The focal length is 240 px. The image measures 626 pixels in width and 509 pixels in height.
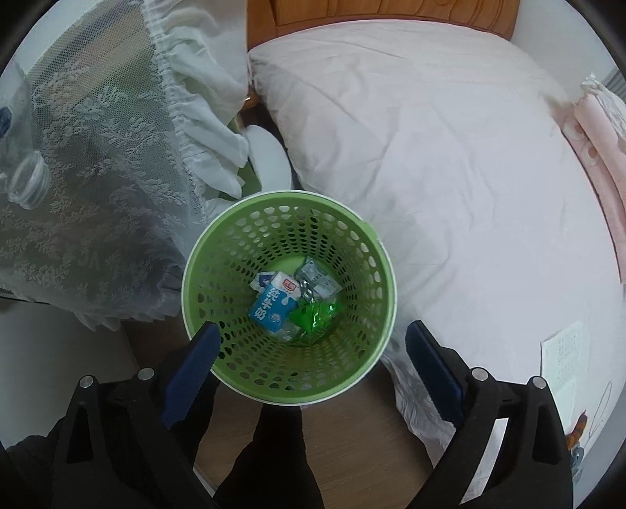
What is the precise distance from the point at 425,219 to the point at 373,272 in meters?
0.109

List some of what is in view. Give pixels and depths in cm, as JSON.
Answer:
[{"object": "green basket", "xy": [288, 302], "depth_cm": 46.7}]

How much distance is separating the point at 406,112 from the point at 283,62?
11.33 inches

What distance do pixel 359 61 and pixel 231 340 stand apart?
59.4 centimetres

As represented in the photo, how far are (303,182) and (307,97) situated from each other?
0.168m

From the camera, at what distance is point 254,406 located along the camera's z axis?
771mm

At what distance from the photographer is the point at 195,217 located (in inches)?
11.95

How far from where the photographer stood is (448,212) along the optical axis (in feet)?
1.038

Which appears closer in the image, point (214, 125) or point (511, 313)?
point (214, 125)

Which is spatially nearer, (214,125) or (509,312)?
(214,125)

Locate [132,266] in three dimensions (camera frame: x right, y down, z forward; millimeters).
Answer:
(-423, 18, 452)

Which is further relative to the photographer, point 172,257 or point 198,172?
point 172,257

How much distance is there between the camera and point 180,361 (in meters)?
0.076

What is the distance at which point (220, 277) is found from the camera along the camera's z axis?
14.08 inches

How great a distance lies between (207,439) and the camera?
739 millimetres

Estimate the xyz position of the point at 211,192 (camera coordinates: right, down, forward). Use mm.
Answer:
(-130, -86, 286)

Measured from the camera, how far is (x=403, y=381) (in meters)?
0.390

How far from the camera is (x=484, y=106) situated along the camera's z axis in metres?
0.370
